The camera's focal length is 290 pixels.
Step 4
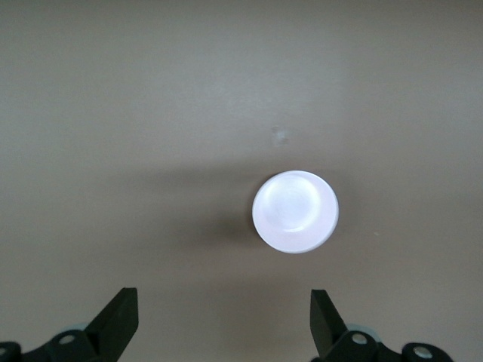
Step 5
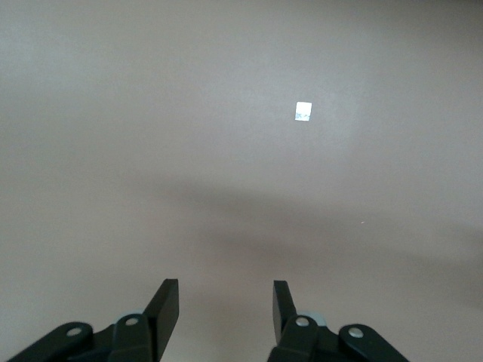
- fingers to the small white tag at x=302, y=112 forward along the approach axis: 352 mm
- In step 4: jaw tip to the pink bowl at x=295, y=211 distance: 307 mm
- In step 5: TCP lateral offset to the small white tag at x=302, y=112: right by 111 mm
